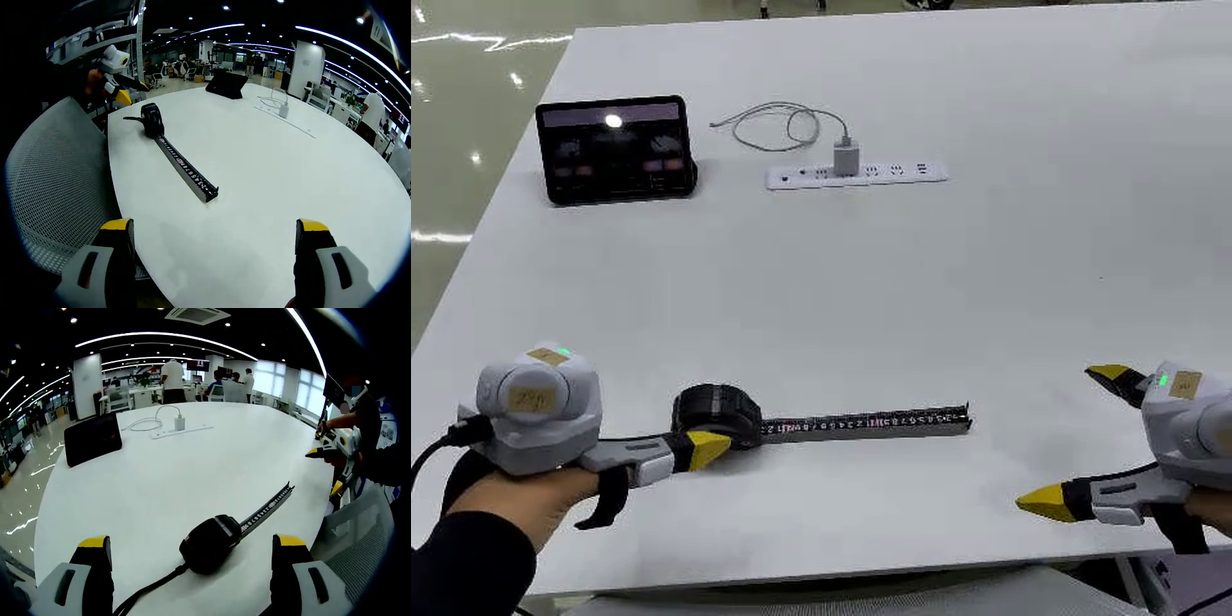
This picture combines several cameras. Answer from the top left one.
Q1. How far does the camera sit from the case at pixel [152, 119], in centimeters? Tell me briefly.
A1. From the viewpoint of this photo, the case at pixel [152, 119] is 31.7 centimeters away.

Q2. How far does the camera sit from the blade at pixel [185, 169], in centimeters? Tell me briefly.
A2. From the viewpoint of this photo, the blade at pixel [185, 169] is 25.1 centimeters away.

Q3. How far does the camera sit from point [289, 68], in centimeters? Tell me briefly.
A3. From the viewpoint of this photo, point [289, 68] is 390.3 centimeters away.

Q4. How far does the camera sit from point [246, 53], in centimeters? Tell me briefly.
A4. From the viewpoint of this photo, point [246, 53] is 504.7 centimeters away.

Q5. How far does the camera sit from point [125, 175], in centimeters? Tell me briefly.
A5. From the viewpoint of this photo, point [125, 175] is 24.6 centimeters away.

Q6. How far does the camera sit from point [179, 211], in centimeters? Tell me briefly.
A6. From the viewpoint of this photo, point [179, 211] is 19.9 centimeters away.

